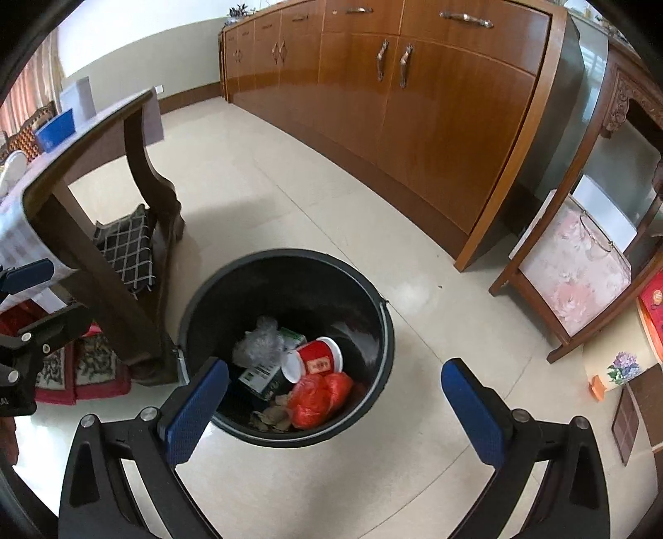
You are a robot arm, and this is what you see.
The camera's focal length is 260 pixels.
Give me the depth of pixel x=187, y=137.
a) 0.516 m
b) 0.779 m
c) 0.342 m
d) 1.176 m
d
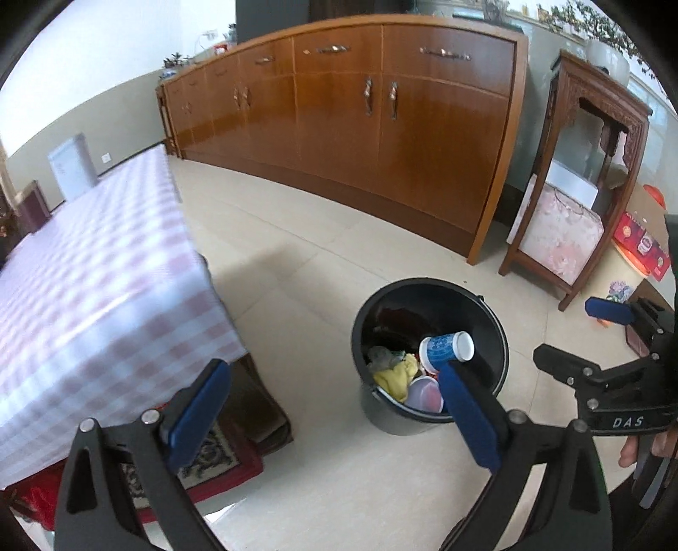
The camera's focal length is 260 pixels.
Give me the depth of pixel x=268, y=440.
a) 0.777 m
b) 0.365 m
b
